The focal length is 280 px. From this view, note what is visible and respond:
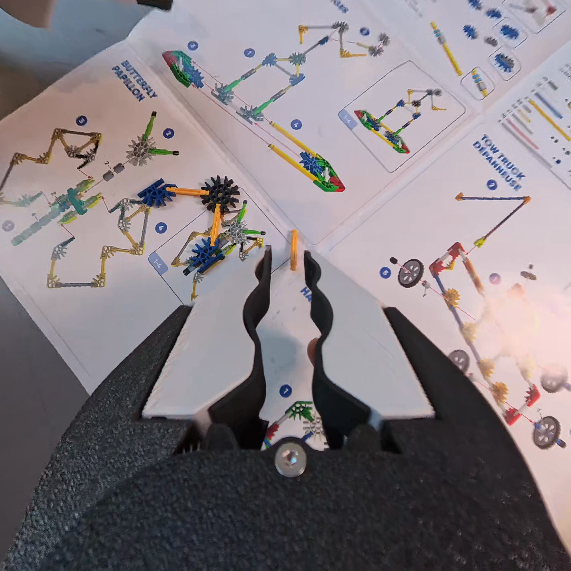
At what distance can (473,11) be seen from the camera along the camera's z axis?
184mm

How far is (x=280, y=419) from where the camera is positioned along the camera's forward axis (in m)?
0.15

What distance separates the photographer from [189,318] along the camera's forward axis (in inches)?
3.58

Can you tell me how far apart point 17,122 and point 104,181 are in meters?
0.07

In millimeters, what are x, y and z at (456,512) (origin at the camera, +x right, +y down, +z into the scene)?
(28, 37, 45)

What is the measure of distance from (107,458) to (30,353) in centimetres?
14.6

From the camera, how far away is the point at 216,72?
178 mm

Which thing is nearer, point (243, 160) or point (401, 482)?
point (401, 482)

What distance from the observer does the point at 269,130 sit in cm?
17.3

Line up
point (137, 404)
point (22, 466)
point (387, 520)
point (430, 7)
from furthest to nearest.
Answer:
point (430, 7) → point (22, 466) → point (137, 404) → point (387, 520)

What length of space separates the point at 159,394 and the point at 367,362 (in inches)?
2.12

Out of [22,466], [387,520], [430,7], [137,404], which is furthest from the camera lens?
[430,7]

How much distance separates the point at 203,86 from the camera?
0.18m

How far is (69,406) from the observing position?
0.506 feet

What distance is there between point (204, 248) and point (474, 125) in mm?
188

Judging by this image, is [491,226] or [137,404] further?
[491,226]

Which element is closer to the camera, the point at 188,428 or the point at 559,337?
the point at 188,428

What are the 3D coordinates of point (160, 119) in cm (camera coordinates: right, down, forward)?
(-7.8, -10.4, 17.4)

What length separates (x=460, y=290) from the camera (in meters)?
0.16

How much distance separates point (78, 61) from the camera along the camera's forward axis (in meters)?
0.18

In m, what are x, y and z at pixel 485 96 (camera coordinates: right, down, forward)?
(0.131, -0.124, 0.177)

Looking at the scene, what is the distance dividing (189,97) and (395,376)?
0.20 m

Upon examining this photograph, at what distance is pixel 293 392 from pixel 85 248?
14.7 cm
